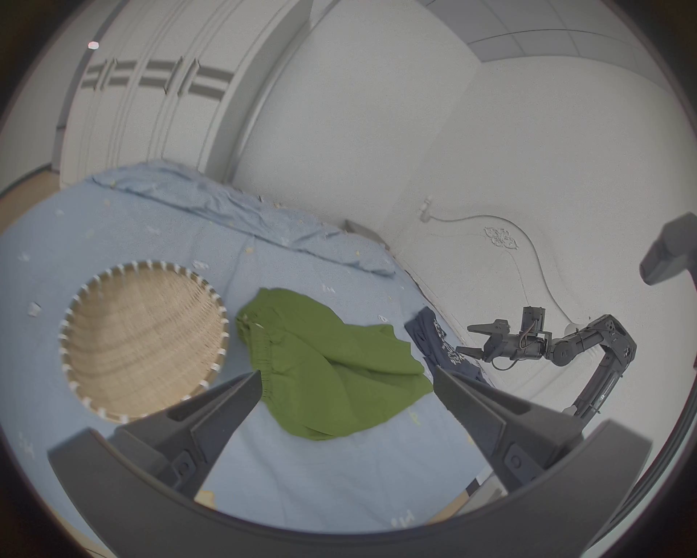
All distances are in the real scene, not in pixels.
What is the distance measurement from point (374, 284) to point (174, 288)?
75.9 centimetres

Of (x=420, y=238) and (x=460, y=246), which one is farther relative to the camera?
(x=420, y=238)

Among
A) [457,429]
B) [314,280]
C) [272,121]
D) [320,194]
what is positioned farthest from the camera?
[320,194]

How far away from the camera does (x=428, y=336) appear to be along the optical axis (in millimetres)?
690

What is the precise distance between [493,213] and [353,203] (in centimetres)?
125.8

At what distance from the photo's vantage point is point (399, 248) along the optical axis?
1.54 m

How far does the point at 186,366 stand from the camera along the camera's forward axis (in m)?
0.22

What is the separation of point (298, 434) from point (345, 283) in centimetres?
56.2

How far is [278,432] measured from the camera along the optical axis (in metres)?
0.23

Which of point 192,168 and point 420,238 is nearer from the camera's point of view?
point 192,168

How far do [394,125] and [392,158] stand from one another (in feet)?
1.02

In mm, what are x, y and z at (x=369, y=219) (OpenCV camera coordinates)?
(224, -635, 1936)

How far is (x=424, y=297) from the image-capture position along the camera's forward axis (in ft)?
3.58

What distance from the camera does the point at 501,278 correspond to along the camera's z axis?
790 millimetres

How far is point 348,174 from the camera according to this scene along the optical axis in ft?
5.30

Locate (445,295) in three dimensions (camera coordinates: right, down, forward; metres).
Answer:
(0.590, 0.094, 1.067)

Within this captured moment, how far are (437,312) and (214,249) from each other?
43.22 inches

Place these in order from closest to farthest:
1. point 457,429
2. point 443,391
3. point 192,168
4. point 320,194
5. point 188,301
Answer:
point 443,391 → point 188,301 → point 457,429 → point 192,168 → point 320,194

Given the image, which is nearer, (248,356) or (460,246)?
(248,356)

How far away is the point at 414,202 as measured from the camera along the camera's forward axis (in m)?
1.58

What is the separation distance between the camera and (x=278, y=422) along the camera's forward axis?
0.24 meters

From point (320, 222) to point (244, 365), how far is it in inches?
33.43

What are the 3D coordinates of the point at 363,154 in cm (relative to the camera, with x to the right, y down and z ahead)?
(14.1, -114.3, 153.5)
